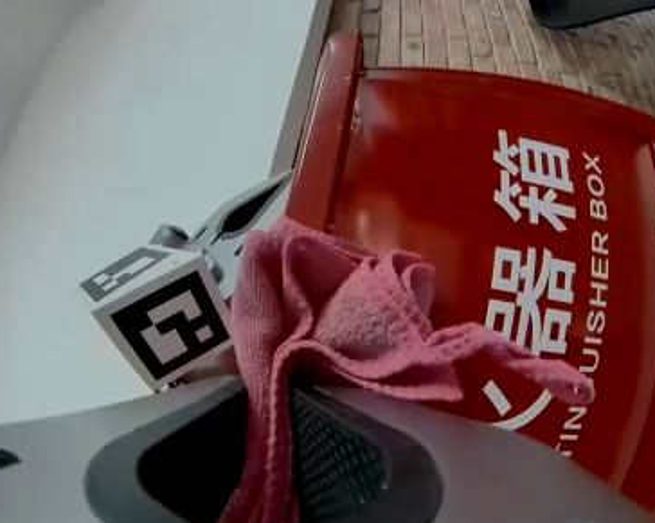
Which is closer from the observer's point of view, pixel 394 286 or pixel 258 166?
pixel 394 286

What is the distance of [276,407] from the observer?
0.097m

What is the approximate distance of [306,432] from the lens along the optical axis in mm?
91

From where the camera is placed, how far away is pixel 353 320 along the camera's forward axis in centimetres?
10.8

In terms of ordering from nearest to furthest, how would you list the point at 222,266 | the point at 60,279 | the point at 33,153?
1. the point at 222,266
2. the point at 60,279
3. the point at 33,153

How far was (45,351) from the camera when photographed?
49.1cm

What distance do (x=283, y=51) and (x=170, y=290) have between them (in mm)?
594

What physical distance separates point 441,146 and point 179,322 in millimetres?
169

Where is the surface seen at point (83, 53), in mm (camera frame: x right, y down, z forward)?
(-1104, -1004, 745)

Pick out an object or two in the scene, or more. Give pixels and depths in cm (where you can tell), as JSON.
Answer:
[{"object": "box", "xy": [601, 293]}, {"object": "pink cloth", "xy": [335, 311], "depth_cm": 11.0}]

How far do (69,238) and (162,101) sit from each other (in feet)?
1.498

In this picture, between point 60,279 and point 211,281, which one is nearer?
point 211,281

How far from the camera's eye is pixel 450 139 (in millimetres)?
130

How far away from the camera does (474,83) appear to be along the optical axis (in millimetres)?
135

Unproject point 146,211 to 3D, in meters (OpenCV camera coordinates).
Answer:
(-0.378, -0.106, 0.484)

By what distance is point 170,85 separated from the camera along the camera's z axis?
0.543m

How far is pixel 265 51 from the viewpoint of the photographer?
498 millimetres

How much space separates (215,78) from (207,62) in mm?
80
